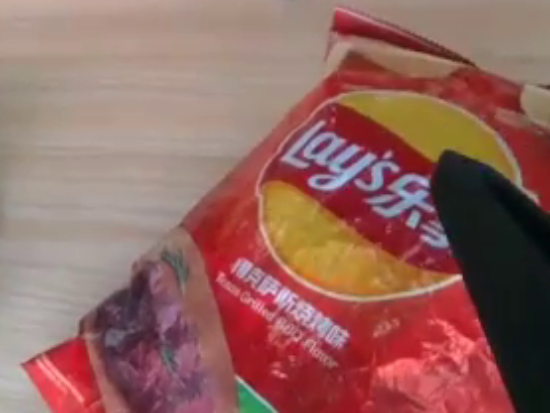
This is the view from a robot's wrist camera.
How much distance separates the camera from pixel (257, 64) in mm?
359 millimetres
What's the depth of pixel (229, 384) in this frame in mm?
201 millimetres
Pixel (137, 102) is it farther from camera than pixel (130, 243)? Return a boolean.
true
I'd like to know which is nearer the camera: pixel (82, 276) or pixel (507, 56).
pixel (82, 276)
What is the true 3D distance from pixel (229, 384) to pixel (137, 102) in mm?
200 millimetres
What's the camera depth reading for pixel (173, 203) in mm?
315 millimetres
